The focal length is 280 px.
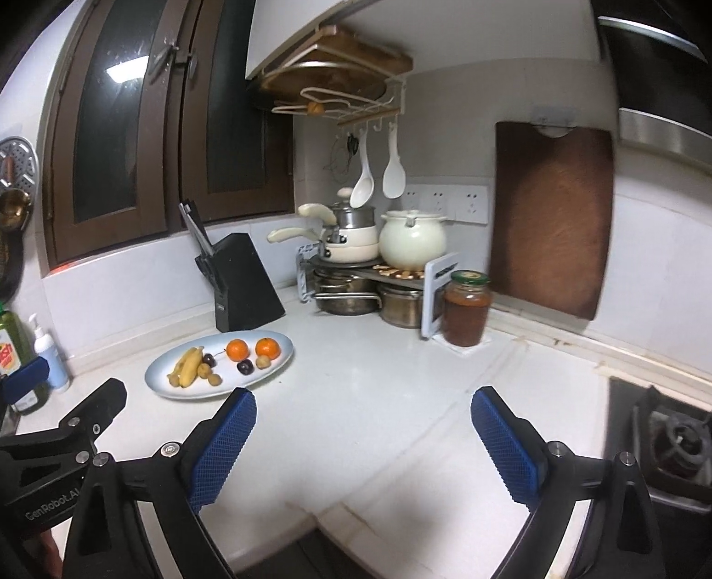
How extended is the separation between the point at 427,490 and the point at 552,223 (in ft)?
1.733

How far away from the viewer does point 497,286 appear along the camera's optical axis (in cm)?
58.9

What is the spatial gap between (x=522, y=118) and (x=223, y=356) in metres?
0.824

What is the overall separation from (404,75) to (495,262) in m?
0.503

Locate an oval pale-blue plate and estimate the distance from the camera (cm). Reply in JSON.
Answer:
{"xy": [161, 377], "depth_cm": 44.2}

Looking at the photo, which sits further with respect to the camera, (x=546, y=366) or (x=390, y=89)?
(x=390, y=89)

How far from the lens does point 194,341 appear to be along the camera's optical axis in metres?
0.554

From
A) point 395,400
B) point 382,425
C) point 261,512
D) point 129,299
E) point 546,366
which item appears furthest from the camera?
point 129,299

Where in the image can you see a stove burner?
(680, 441)

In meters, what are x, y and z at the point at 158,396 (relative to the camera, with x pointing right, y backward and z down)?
(-0.363, -0.396, 0.187)

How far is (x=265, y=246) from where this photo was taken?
0.765 meters

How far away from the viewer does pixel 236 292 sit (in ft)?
2.003

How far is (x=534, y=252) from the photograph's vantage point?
0.507 meters

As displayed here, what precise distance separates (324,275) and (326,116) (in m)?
0.439

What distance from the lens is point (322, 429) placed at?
357 millimetres

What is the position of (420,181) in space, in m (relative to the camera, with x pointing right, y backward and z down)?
(0.169, -0.703, -0.288)

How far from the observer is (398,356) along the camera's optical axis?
537 mm

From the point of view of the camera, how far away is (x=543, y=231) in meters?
0.483

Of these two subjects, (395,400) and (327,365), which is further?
(327,365)
